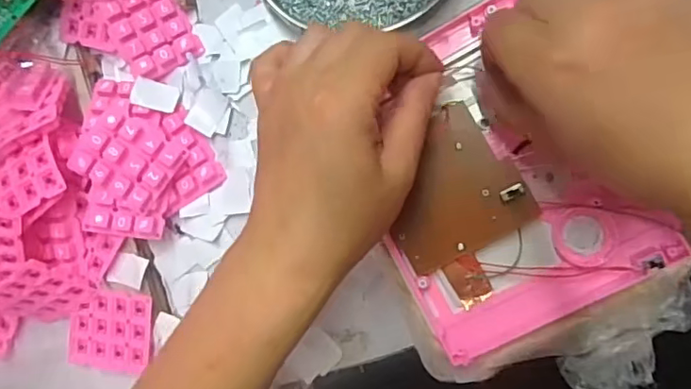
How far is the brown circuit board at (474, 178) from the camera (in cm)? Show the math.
Edges: (437, 107), (513, 232)
True size ≈ 7.9 cm
Size in pixels = √((513 - 437)² + (232 - 107)²) = 146 px
Focal length ≈ 560 px
Depth = focal length × true size / size in pixels = 560 × 7.9 / 146 = 30.3 cm
